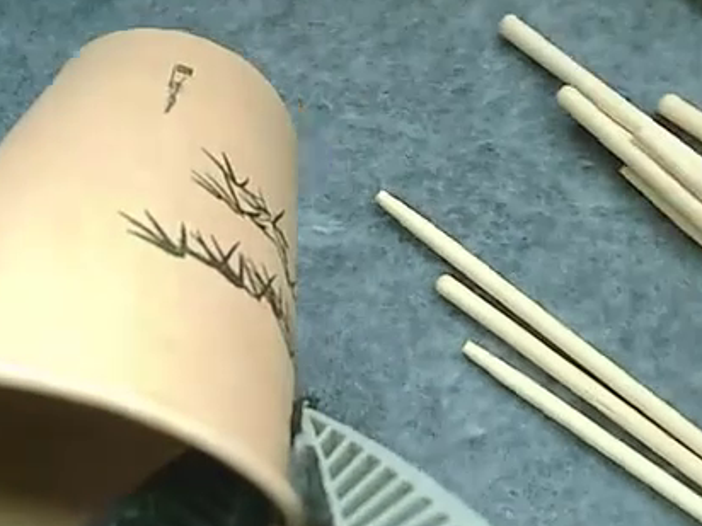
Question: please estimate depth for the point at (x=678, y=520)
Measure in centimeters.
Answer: I'd say 20.8 centimeters.

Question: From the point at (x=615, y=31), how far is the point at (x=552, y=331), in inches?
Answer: ~3.2 inches

